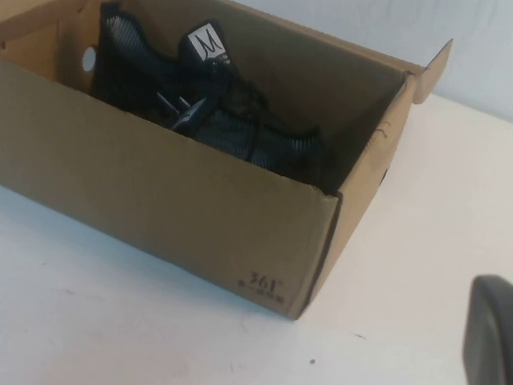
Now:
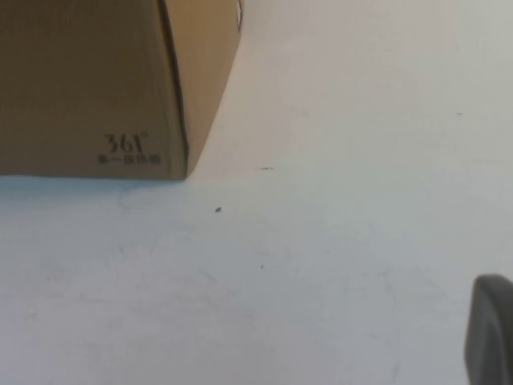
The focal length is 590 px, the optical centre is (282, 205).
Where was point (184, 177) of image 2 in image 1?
[295, 319]
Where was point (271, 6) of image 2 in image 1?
[410, 167]
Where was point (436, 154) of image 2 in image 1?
hidden
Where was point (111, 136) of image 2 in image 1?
[255, 273]
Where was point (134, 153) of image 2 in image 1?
[266, 289]
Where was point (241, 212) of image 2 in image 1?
[329, 371]
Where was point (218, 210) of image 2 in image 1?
[312, 361]
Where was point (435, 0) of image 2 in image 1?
out of view
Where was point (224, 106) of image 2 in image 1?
[344, 259]
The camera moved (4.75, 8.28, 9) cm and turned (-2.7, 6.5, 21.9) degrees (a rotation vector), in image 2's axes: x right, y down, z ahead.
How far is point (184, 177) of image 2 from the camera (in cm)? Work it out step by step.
In image 1: (295, 319)
Lens distortion: small
With the camera's turn undone = (295, 319) rotated by (2.7, -6.5, -21.9) degrees = (266, 291)
Disparity in y = 291 - 177 = 114 px
Pixels from centre = 291 - 205 = 86 px
Depth = (focal length * move down - pixels from centre * move ahead) / disparity = (590 * 8.28 - 86 * 9) / 114 = (4885.2 - 774) / 114 = 4111.2 / 114 = 36.1 cm
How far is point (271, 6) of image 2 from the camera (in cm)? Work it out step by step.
In image 1: (410, 167)
Lens distortion: small
With the camera's turn undone = (410, 167) rotated by (2.7, -6.5, -21.9) degrees = (315, 108)
Disparity in y = 108 - 6 = 102 px
Pixels from centre = 108 - 205 = -97 px
Depth = (focal length * move down - pixels from centre * move ahead) / disparity = (590 * 8.28 - (-97) * 9) / 102 = (4885.2 - (-873)) / 102 = 5758.2 / 102 = 56.5 cm
